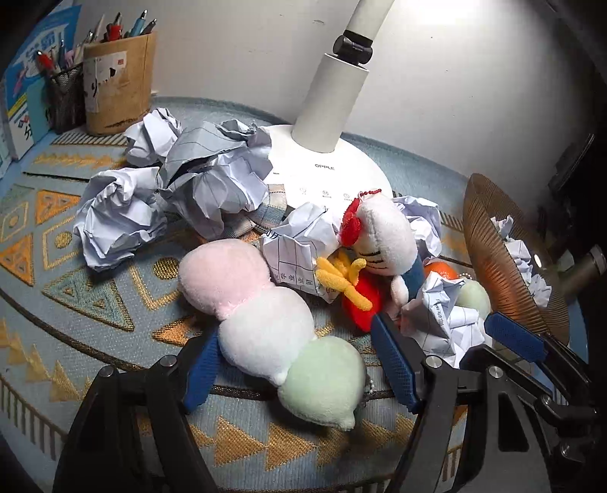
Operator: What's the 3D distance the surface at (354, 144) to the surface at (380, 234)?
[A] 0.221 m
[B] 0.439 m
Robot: A
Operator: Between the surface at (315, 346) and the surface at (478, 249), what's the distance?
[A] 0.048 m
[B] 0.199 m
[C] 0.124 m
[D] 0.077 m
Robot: B
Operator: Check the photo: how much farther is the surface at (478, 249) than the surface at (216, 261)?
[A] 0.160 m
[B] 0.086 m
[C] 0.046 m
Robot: B
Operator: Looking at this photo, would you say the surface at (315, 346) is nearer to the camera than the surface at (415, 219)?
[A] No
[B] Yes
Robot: B
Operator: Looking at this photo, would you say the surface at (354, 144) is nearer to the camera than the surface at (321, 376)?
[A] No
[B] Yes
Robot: A
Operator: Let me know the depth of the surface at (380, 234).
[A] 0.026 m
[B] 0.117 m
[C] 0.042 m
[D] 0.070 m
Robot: B
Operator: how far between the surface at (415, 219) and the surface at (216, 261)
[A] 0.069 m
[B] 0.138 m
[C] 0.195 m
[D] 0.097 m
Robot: B
